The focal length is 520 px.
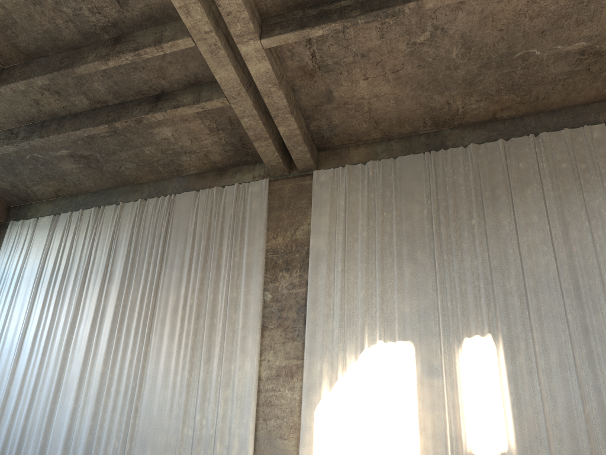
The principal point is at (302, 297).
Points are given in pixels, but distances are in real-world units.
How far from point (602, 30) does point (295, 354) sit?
8025 mm

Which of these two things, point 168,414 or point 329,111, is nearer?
point 168,414

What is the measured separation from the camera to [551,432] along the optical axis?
8.20 metres

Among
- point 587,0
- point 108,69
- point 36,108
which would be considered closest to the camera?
point 587,0

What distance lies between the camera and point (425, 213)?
1056 cm

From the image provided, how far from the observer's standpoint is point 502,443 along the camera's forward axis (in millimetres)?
8341

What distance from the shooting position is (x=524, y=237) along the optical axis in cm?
968

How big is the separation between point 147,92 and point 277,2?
138 inches

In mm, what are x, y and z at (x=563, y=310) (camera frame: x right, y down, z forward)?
(4496, 222, 8991)

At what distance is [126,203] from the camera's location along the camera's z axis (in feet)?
43.7

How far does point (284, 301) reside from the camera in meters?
10.9

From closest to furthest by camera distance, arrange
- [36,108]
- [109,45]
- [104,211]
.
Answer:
1. [109,45]
2. [36,108]
3. [104,211]

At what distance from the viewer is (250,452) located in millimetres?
9599

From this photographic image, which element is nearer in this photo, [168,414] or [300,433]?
[300,433]

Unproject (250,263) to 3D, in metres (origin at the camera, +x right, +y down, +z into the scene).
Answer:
(-1.16, -0.75, 11.35)

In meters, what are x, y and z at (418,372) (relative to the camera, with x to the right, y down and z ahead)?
(2.05, 1.33, 9.26)

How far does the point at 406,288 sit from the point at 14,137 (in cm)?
934

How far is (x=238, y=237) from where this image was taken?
38.5 feet

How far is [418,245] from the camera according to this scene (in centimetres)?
1031

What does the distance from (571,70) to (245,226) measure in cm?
724

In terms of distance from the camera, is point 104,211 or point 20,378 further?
point 104,211

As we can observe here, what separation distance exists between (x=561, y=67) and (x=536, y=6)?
61.6 inches

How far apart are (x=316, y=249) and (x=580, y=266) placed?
4971 millimetres
